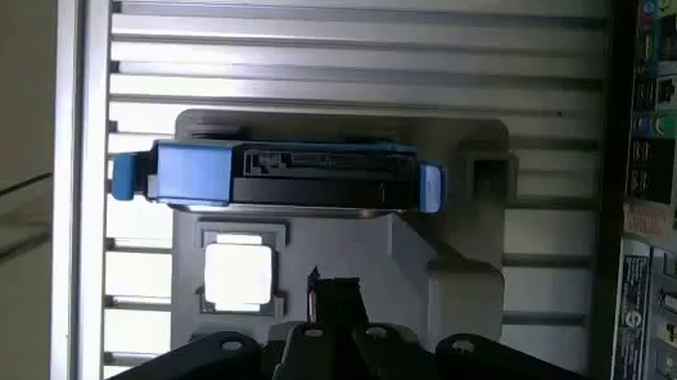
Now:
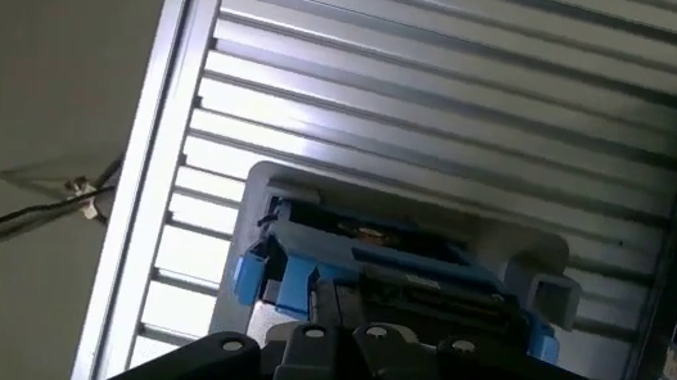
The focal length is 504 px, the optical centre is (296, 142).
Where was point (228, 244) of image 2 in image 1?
hidden
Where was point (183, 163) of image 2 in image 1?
[112, 130]
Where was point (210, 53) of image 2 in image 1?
[114, 16]
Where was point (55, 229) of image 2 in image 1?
hidden
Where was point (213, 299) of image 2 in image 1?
[172, 256]
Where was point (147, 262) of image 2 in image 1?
[99, 234]
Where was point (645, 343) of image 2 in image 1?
[600, 205]
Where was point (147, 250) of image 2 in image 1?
[97, 223]
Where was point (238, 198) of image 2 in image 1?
hidden
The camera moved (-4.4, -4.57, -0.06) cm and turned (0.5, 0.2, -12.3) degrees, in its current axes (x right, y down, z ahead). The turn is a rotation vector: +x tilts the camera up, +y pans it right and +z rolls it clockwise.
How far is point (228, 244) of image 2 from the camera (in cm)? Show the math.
In image 1: hidden, so can't triangulate
Depth by eye ~ 33.7 cm
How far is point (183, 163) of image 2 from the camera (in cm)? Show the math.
In image 1: (112, 130)
Lens distortion: small
Corrected for the turn = (112, 130) rotated by (-0.5, -0.2, 12.3) degrees = (116, 95)
Parallax in y = 95 - 163 = -68 px
Pixels from centre = 95 - 142 = -47 px
Depth = (focal length * move down - pixels from centre * move ahead) / parallax = (504 * (-4.57) - (-47) * (-0.06)) / (-68) = (-2303.28 - 2.82) / (-68) = -2306.1 / (-68) = 33.9 cm
